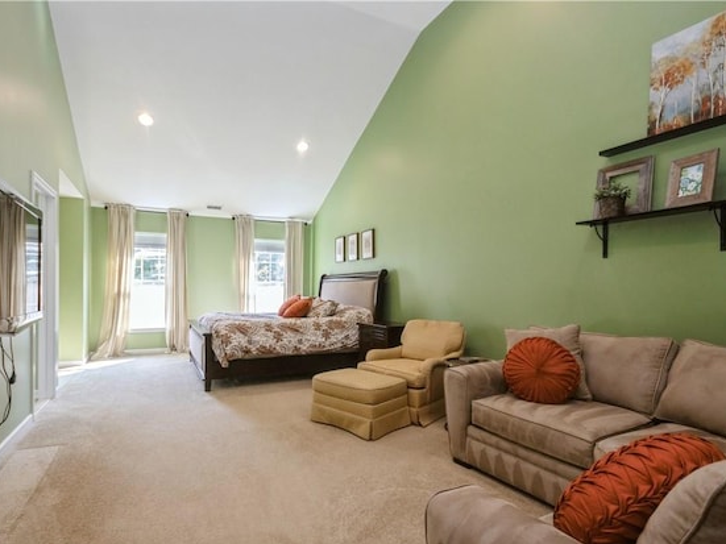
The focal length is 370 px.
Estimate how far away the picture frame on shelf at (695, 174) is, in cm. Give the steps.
Endpoints: (718, 149), (666, 207)
Actual span: about 42.8 cm
Span in pixels = sqrt((718 - 666)^2 + (207 - 149)^2) = 78 px
Depth = focal length * actual span / span in pixels = 370 * 42.8 / 78 = 203.0 cm
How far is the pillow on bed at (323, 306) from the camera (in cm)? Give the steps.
Endpoints: (310, 307), (337, 307)
Actual span: about 35.2 cm
Span in pixels = 337 - 310 = 27 px
Depth = focal length * actual span / span in pixels = 370 * 35.2 / 27 = 482.4 cm
